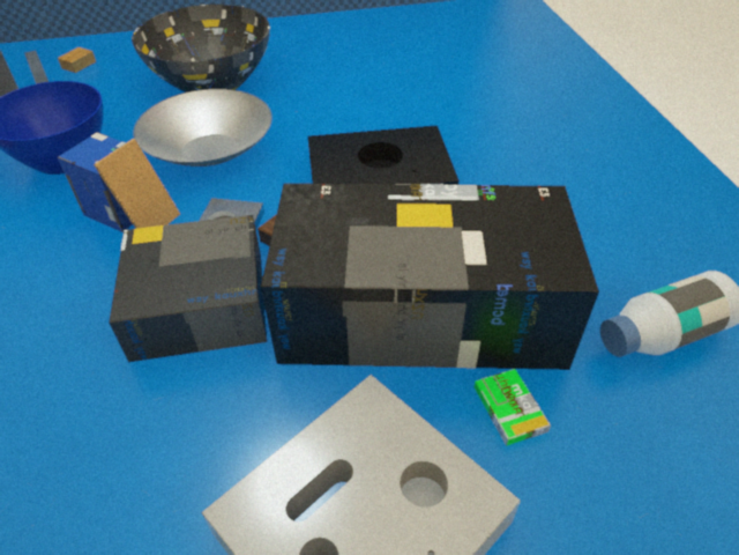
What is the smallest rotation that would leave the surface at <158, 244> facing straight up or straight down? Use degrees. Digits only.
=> 0
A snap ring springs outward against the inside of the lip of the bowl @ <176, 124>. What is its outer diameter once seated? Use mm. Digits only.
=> 148
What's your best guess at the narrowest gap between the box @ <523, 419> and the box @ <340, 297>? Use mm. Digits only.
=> 6
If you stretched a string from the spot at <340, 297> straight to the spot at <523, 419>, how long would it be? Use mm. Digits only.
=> 158
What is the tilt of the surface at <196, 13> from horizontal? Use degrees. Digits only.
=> 76
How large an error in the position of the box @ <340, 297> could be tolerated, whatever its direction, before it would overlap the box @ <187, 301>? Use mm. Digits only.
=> 11
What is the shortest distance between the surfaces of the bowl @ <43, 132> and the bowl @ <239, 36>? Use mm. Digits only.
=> 77
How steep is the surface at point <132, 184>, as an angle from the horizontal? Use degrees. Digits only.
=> 68
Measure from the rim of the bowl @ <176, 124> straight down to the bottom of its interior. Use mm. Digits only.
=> 35
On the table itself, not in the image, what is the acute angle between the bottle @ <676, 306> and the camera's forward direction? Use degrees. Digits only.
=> 69
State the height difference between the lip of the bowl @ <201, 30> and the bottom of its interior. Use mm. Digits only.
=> 65
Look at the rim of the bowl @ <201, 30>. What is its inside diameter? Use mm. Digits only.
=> 166
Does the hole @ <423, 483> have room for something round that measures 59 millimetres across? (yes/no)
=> No.
